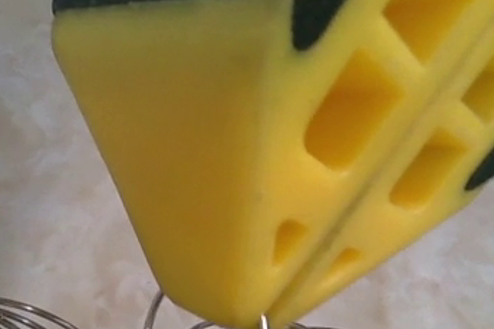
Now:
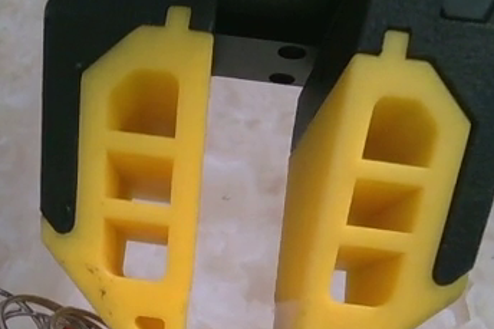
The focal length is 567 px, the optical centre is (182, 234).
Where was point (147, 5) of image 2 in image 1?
moved
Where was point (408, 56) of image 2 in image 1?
out of view
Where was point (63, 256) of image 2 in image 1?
moved
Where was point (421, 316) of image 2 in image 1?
moved
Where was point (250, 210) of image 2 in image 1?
hidden
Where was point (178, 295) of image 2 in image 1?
moved
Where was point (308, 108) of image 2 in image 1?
moved
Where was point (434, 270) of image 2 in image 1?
moved
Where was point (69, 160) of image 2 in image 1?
moved
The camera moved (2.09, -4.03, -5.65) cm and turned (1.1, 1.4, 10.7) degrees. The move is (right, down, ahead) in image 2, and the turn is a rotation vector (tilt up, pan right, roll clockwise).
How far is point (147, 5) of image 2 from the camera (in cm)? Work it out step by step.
Match in image 1: it moved, so can't triangulate
Estimated depth ≈ 8.7 cm
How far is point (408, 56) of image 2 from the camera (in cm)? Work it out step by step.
Match in image 1: out of view, so can't triangulate
Estimated depth ≈ 8.5 cm
